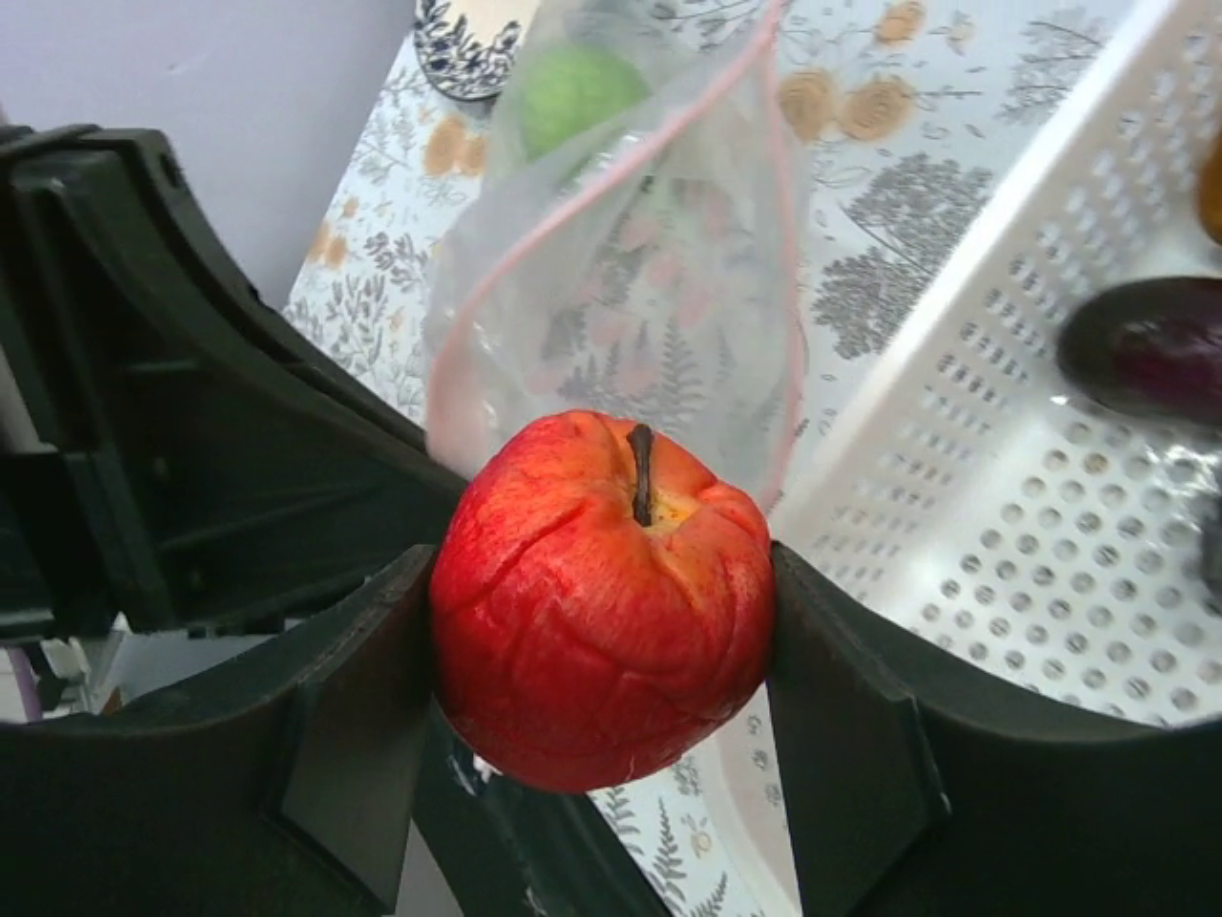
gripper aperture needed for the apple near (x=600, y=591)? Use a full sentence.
From the image, the width of the apple near (x=600, y=591) is estimated at 5.5 cm.
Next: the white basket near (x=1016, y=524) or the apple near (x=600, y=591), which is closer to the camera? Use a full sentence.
For the white basket near (x=1016, y=524) versus the apple near (x=600, y=591), closer to the camera is the apple.
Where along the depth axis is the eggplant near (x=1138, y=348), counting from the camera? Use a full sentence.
The camera sees the eggplant near (x=1138, y=348) at a depth of 21.9 cm.
